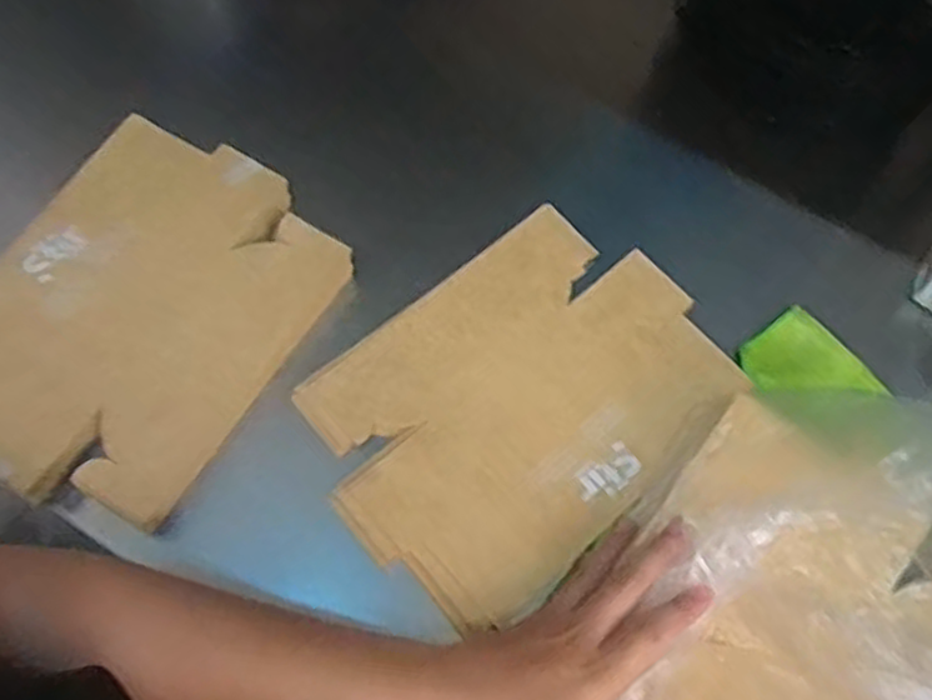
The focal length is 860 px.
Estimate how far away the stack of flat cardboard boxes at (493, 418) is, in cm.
52.1
